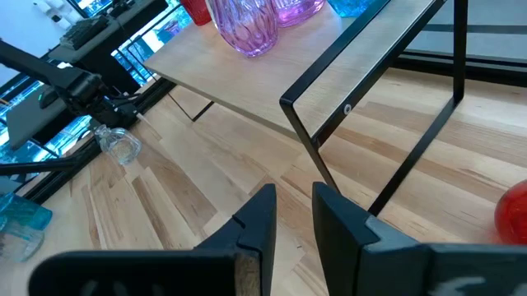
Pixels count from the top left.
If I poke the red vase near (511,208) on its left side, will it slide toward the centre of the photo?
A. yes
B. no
B. no

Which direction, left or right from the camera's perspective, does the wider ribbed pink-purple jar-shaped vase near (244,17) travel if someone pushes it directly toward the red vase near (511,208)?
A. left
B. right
B. right

